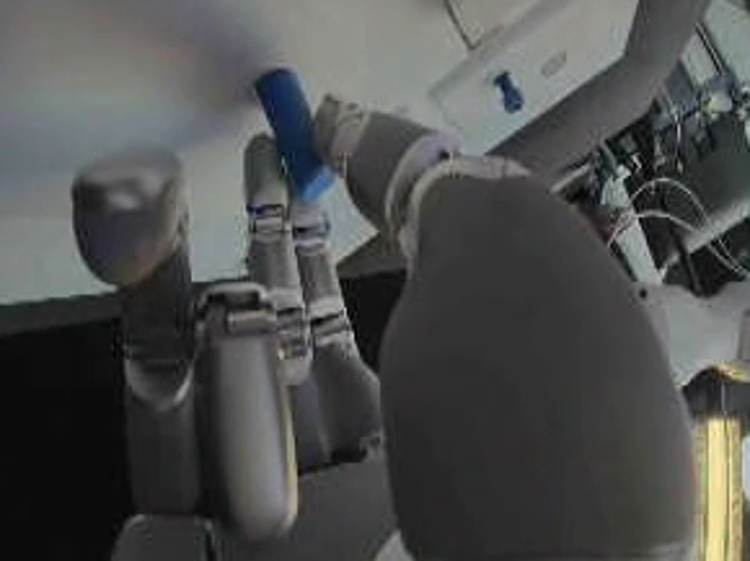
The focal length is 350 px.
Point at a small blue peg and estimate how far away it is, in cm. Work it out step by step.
Position in the image: (288, 130)
Opposite edges: (272, 72), (316, 193)
Span in the image = √((316 - 272)² + (193 - 72)²) = 129 px
Actual span ≈ 4.1 cm
Distance from the camera = focal length × actual span / span in the image = 350 × 4.1 / 129 = 11.1 cm
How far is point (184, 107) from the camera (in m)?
0.115
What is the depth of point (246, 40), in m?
0.106
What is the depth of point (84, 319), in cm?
23.0
